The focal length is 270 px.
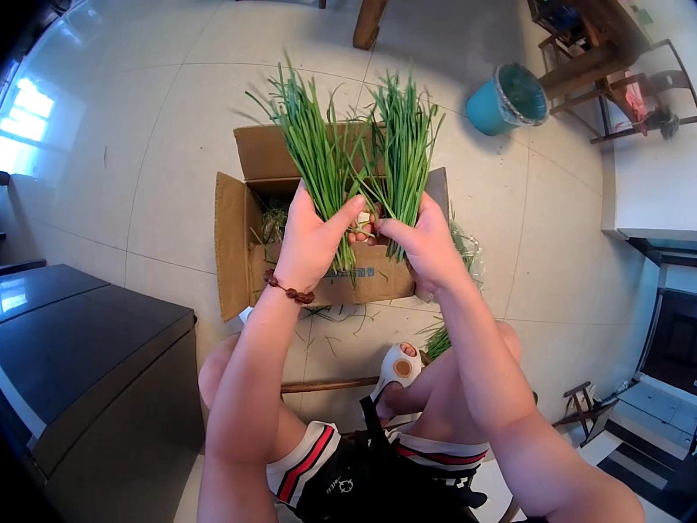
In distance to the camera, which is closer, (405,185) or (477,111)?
(405,185)

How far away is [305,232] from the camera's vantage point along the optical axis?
28.6cm

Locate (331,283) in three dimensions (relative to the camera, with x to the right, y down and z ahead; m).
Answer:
(-0.037, 0.047, 0.578)

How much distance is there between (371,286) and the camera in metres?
0.574

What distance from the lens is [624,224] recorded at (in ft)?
2.940

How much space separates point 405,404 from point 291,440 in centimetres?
33.3

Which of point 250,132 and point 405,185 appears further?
point 250,132

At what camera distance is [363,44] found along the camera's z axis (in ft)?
2.528

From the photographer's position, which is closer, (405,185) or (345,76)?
(405,185)

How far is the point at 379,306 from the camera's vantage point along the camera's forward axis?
3.017 feet

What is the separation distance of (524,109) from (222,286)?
118.3 cm

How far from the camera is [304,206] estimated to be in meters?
0.291

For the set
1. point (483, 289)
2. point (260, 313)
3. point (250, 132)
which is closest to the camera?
point (260, 313)

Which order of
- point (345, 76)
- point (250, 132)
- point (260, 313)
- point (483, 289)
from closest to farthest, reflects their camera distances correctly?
point (260, 313), point (250, 132), point (345, 76), point (483, 289)

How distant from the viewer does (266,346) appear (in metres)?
0.266

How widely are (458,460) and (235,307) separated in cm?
50.0

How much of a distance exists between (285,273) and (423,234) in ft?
0.498

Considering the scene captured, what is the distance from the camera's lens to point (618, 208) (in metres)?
0.921

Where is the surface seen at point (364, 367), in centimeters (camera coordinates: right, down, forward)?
(5.5, 39.3, 93.9)

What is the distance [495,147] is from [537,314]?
79.0cm

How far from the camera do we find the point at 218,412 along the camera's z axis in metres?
0.243

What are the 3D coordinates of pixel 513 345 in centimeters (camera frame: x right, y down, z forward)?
(25.5, 13.4, 34.6)

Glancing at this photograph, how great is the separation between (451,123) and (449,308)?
89.1 cm
